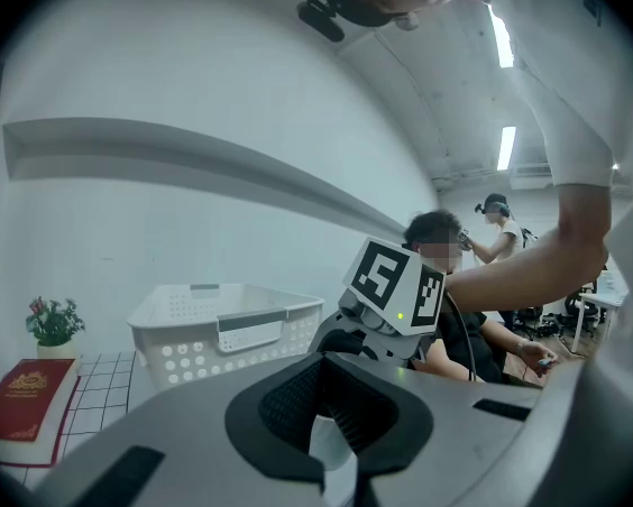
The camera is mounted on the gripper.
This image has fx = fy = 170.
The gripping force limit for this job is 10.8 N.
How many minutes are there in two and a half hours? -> There are 150 minutes in two and a half hours.
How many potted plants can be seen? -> There is one potted plant.
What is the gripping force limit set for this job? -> 10.8 N
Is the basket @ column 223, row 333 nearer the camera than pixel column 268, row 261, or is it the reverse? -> The basket @ column 223, row 333.
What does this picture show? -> It shows a gripper camera's view of a white-walled room with a white plastic basket, a potted plant, a red booklet and people working nearby.
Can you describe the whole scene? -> A dark gripper fills the bottom of the view, with a white plastic basket, a small flowering plant and a red booklet beyond it on the left. On the right, an arm reaches across near a device with black and white markers, and a seated person and a standing person are behind it. The walls are white and bright strip lights hang from the ceiling.
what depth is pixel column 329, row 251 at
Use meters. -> 1.033 metres.
